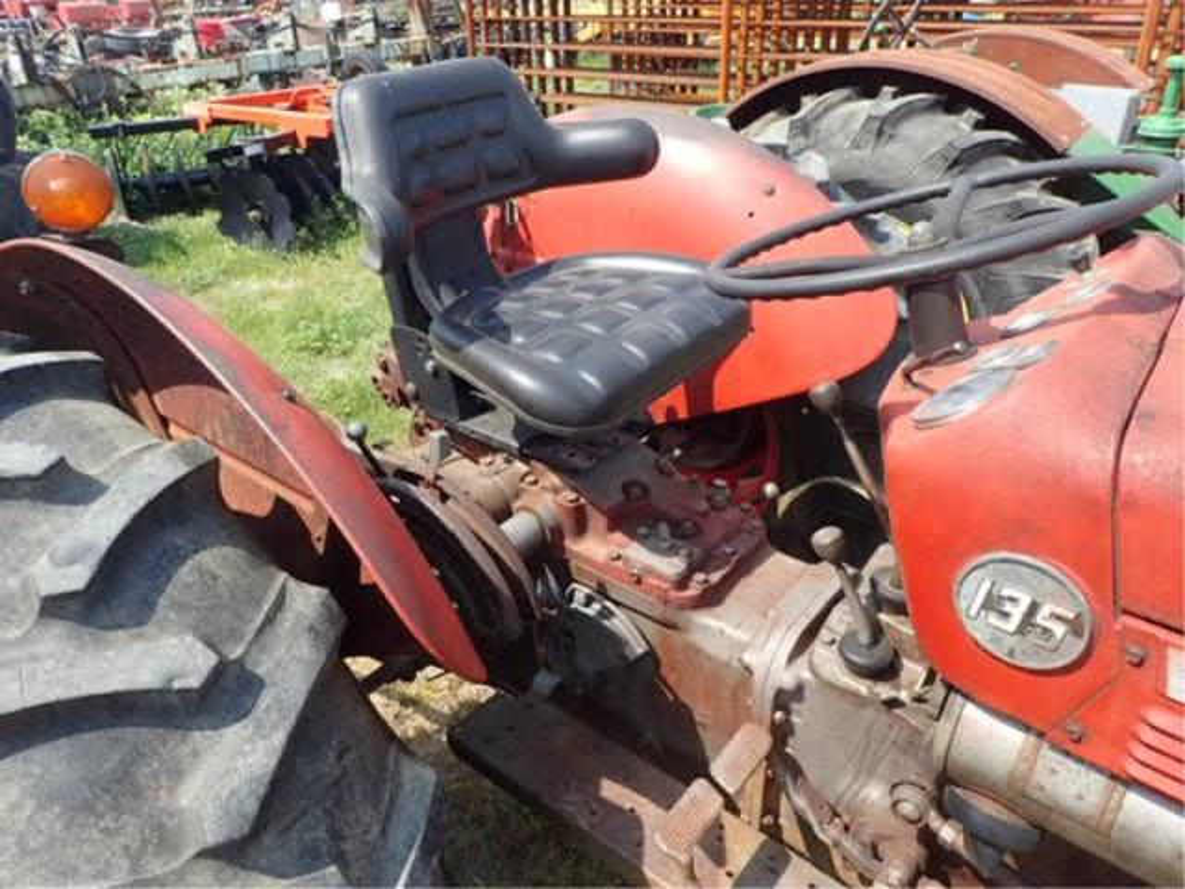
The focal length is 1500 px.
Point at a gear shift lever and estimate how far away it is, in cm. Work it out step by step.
Pixel: (867, 626)
Opposite edges: (824, 526), (876, 675)
Span in pixels = √((876 - 824)² + (675 - 526)²) = 158 px
Real span ≈ 16.4 cm
Distance from the camera = focal length · real span / span in pixels = 1500 · 16.4 / 158 = 155.7 cm
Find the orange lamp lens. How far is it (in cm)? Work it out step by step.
Pixel: (67, 191)
Opposite edges: (24, 173), (110, 210)
Span in pixels = √((110 - 24)² + (210 - 173)²) = 94 px
Real span ≈ 10.4 cm
Distance from the camera = focal length · real span / span in pixels = 1500 · 10.4 / 94 = 166.0 cm
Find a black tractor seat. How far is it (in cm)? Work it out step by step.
Pixel: (545, 308)
Opposite edges: (356, 78), (652, 397)
Span in pixels = √((652 - 356)² + (397 - 78)²) = 435 px
Real span ≈ 60.4 cm
Distance from the camera = focal length · real span / span in pixels = 1500 · 60.4 / 435 = 208.3 cm
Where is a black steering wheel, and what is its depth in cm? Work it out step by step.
Pixel: (943, 232)
Opposite edges: (710, 284), (1184, 176)
Span in pixels = √((1184 - 710)² + (284 - 176)²) = 486 px
Real span ≈ 45.5 cm
Distance from the camera = focal length · real span / span in pixels = 1500 · 45.5 / 486 = 140.4 cm
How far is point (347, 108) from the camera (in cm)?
206.5
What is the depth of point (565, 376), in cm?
181.6
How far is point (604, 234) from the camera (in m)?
2.35
